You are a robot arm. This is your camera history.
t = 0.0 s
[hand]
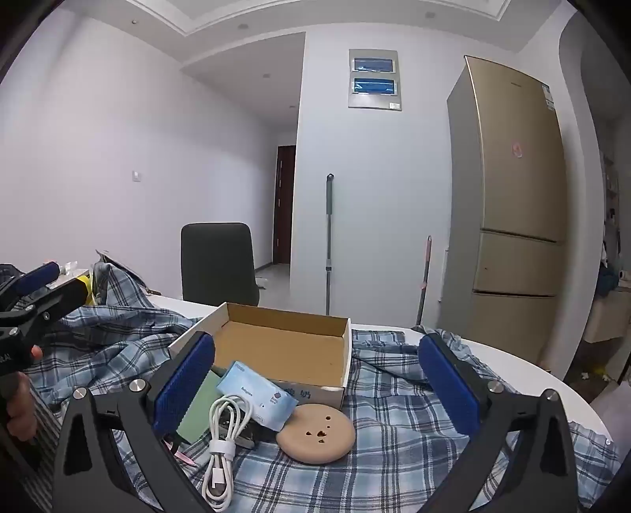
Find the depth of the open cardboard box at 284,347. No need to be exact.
38 cm
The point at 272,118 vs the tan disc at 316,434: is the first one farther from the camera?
Yes
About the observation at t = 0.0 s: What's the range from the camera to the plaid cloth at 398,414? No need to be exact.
24 cm
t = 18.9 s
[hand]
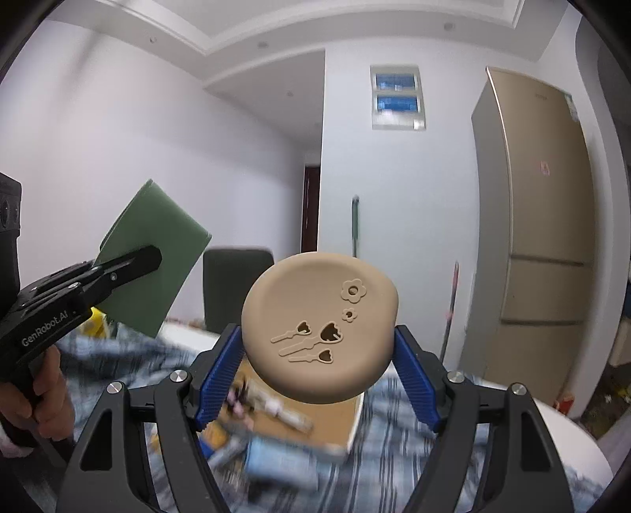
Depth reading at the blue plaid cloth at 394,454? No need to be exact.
22 cm
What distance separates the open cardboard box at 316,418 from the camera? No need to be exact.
29 cm
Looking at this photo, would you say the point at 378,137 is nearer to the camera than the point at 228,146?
Yes
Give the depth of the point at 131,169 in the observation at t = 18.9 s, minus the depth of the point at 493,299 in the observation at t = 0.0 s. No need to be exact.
50 cm
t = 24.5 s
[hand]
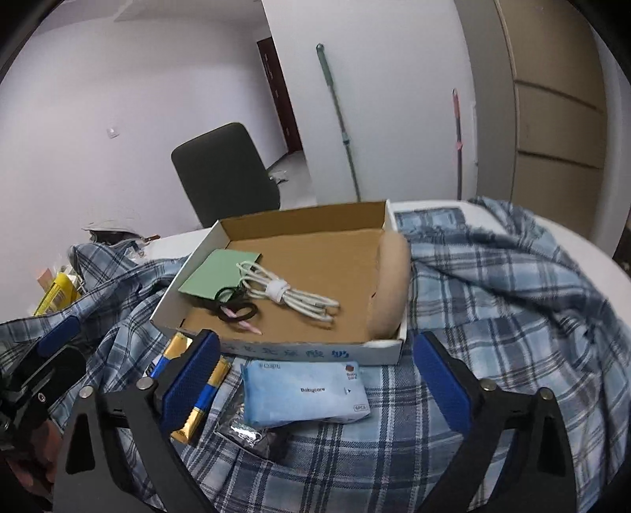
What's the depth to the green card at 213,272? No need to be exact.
27 cm
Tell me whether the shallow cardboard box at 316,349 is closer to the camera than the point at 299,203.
Yes
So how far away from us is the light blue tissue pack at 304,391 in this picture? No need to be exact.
13 cm
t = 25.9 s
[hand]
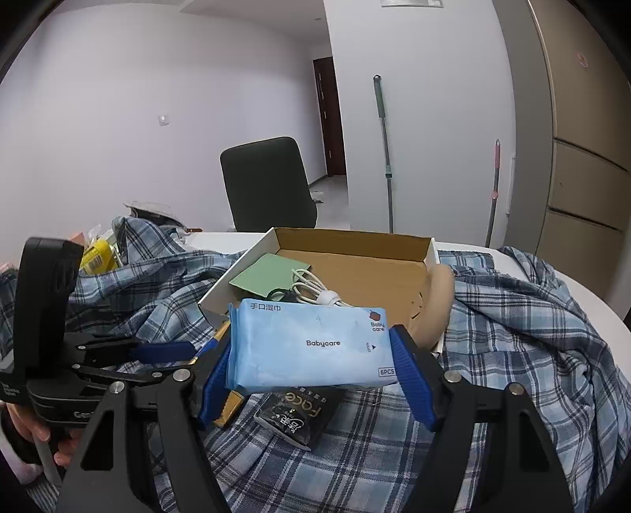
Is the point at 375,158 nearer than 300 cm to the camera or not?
Yes
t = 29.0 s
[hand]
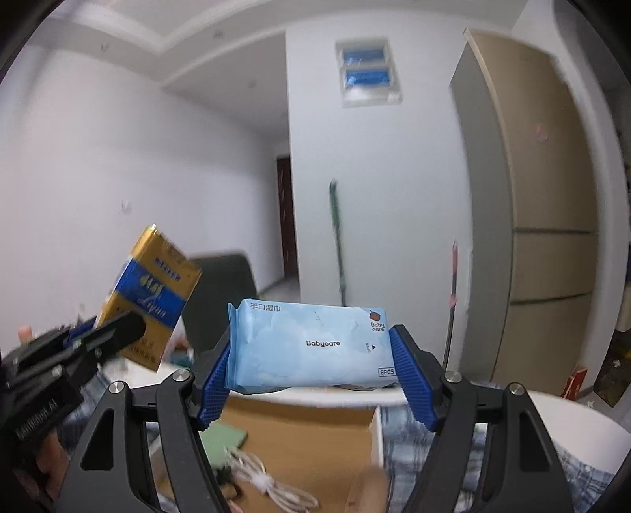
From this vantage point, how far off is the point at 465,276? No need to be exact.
112 cm
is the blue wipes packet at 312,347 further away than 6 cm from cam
Yes
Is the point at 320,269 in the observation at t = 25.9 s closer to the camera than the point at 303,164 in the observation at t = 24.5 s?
Yes
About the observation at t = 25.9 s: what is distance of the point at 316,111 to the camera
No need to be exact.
350 cm
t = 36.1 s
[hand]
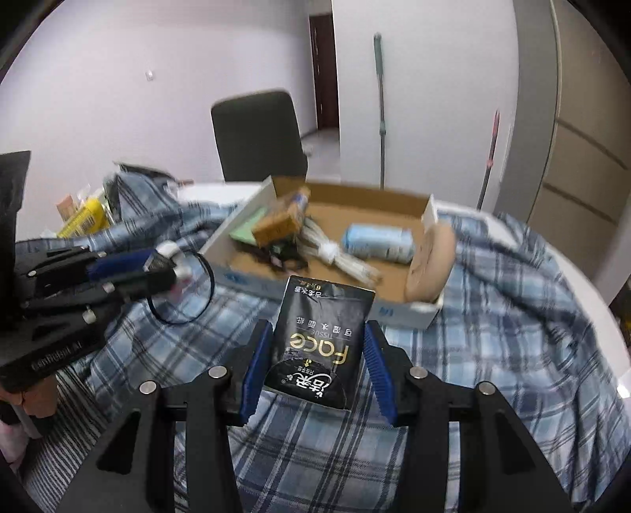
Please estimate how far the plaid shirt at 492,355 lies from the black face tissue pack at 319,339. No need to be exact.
18 cm
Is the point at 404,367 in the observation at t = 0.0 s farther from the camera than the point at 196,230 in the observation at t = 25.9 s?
No
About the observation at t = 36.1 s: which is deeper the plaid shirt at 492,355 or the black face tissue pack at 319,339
The plaid shirt
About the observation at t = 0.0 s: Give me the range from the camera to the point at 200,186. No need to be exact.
231 cm
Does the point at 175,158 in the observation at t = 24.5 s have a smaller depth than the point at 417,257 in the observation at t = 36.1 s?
No
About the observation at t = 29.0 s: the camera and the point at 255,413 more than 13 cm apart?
Yes
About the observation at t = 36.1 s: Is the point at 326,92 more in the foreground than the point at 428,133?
No
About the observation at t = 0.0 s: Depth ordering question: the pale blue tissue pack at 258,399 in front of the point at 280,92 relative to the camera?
Yes
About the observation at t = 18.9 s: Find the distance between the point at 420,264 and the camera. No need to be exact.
127 cm
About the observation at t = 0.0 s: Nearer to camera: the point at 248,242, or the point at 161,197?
The point at 248,242
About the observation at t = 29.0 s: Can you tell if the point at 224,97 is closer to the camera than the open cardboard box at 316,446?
No
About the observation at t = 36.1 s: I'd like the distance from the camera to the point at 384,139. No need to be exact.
115 cm
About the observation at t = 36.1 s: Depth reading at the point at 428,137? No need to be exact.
105 cm
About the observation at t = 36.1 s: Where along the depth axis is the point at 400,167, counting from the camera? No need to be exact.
123 cm
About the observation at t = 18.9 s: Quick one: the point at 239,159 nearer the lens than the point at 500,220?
No
